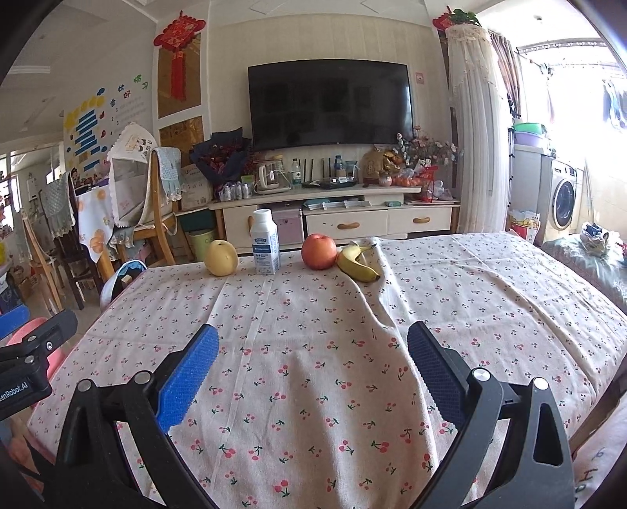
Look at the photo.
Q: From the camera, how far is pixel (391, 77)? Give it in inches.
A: roughly 55.5 in
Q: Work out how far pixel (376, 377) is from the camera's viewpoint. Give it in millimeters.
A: roughly 254 mm
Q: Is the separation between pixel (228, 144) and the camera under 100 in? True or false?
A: true
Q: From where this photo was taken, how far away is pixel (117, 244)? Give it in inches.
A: roughly 49.3 in
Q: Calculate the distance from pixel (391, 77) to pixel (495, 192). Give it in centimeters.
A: roughly 118.4 cm
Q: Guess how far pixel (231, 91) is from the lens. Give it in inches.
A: roughly 56.6 in
